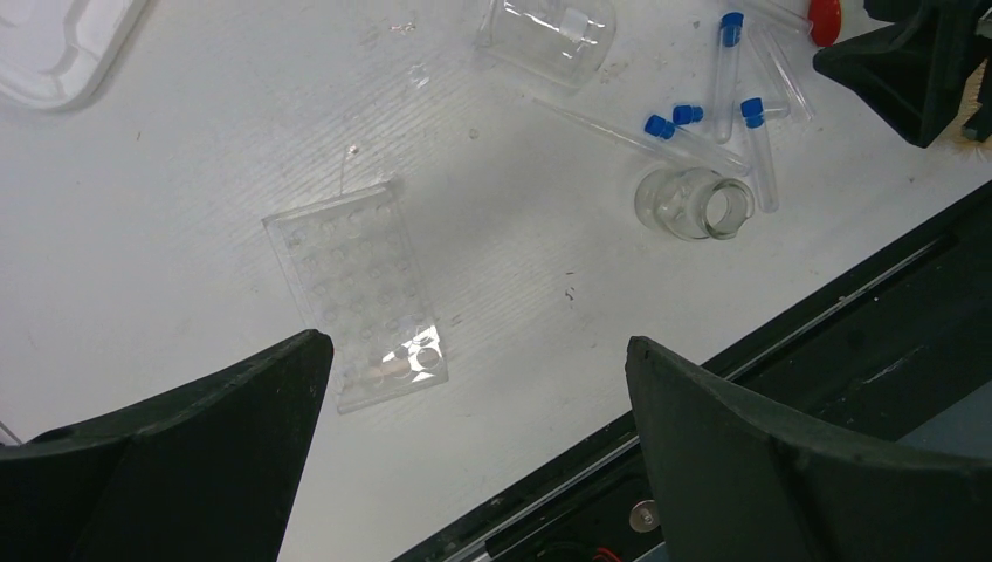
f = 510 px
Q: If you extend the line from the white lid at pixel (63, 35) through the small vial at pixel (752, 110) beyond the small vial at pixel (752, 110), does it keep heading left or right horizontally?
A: right
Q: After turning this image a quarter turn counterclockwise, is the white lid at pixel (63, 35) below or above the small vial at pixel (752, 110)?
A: below
